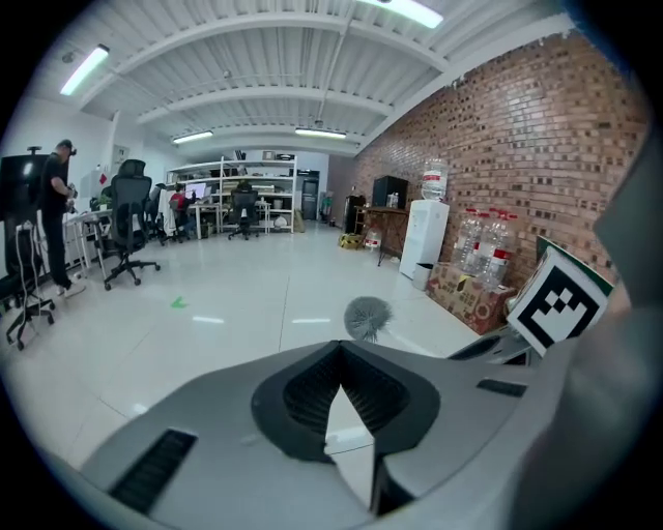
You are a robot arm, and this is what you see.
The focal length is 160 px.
What's the camera depth reading for pixel (247, 149)? Tell me briefly.
Maybe 3.76 m.
What is the depth value of pixel (459, 282)? Tell me briefly.
Around 0.97 m.
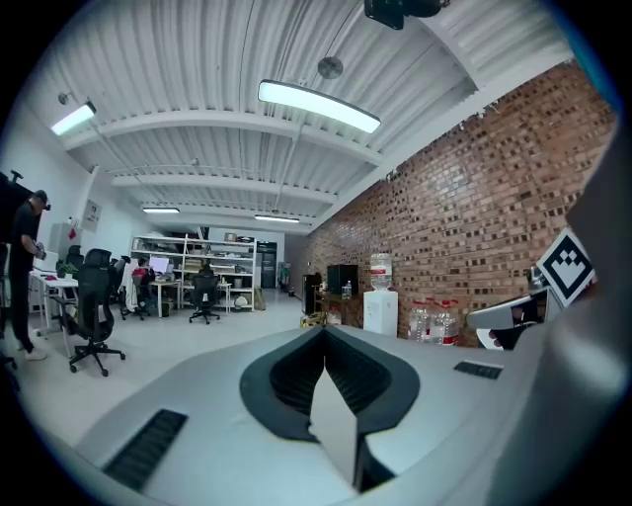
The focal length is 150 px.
What's the camera depth reading for pixel (428, 193)? Tell me briefly.
Maybe 1.35 m.
What is the depth value of pixel (315, 270)? Tell me briefly.
Around 4.48 m.
